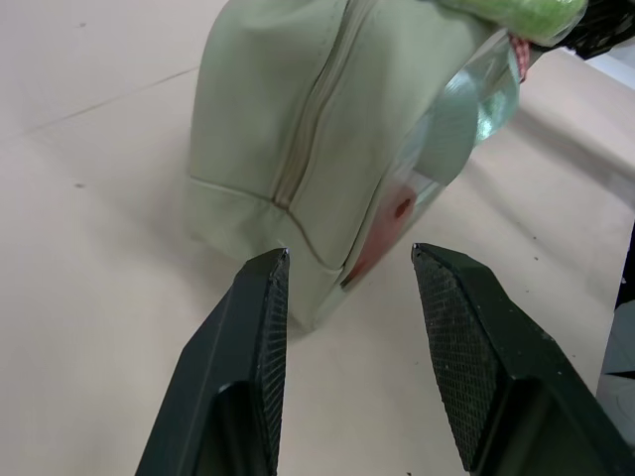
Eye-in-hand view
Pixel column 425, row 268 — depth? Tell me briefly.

Its depth is about 9.9 centimeters.

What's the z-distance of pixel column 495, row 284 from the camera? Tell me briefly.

Around 7.4 centimeters.

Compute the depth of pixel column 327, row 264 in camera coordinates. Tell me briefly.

Depth: 16.4 centimeters.

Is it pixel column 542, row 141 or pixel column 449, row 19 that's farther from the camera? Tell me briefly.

Pixel column 542, row 141 sits farther back.

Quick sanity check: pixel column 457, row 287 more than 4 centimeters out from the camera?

yes

